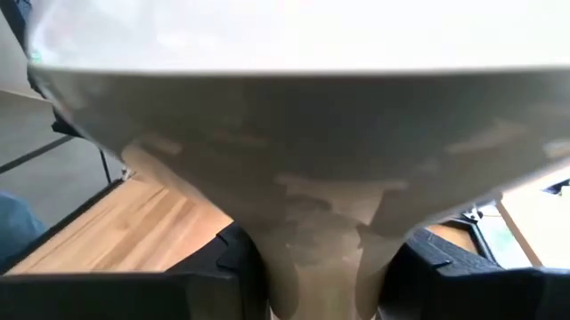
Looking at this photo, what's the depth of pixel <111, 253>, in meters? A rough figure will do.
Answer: 0.44 meters
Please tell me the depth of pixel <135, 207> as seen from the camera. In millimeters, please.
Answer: 527 millimeters
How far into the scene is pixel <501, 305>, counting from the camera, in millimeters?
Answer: 42 millimeters
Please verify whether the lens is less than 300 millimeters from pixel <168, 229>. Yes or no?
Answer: no
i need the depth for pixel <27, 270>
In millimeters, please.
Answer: 396 millimeters
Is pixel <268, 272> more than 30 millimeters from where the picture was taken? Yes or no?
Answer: yes
